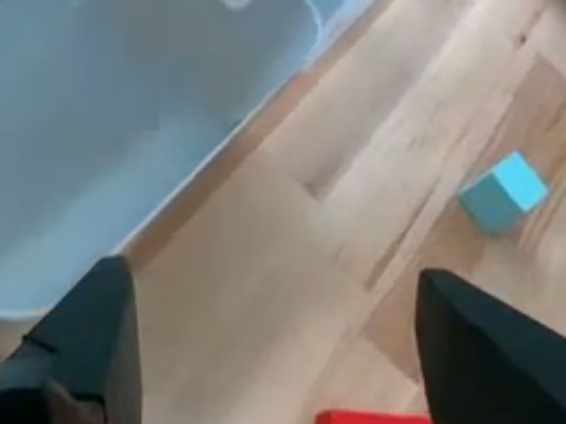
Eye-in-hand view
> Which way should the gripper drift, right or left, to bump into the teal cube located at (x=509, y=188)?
Right.
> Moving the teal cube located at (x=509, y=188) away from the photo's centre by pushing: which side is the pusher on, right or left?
Left.
